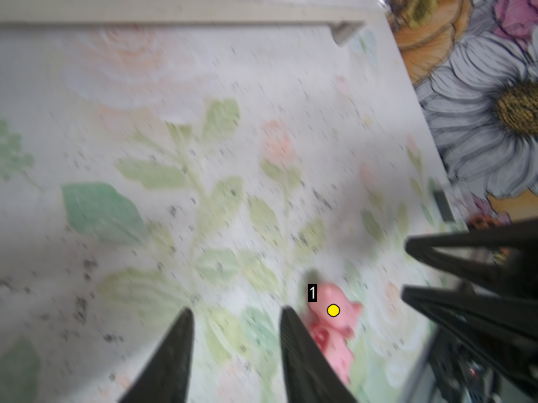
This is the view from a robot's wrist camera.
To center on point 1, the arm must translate right.
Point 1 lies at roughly 18.5 cm from the camera.
